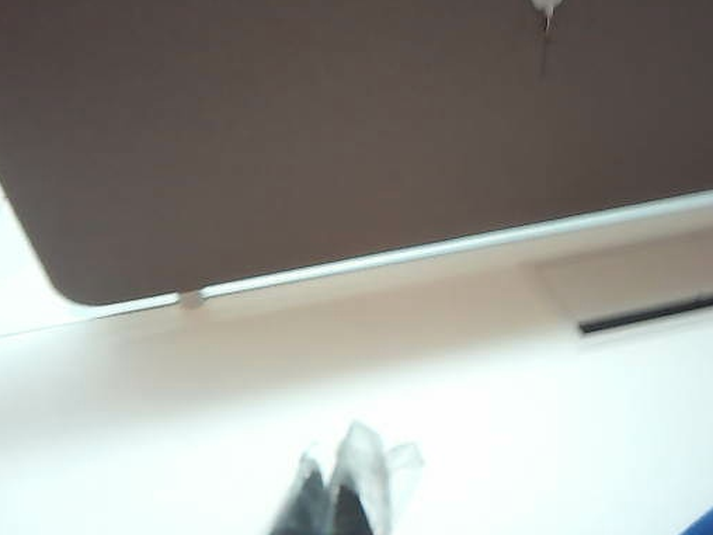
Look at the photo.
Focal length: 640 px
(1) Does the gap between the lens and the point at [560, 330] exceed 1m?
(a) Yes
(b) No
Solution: (b)
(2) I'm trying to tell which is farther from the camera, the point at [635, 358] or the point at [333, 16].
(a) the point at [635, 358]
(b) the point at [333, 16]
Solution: (a)
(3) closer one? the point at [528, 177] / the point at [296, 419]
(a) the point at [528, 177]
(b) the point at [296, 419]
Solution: (b)
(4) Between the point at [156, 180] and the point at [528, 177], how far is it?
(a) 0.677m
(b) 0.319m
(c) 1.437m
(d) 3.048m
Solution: (b)
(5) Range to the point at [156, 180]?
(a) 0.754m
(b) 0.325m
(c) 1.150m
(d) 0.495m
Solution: (d)
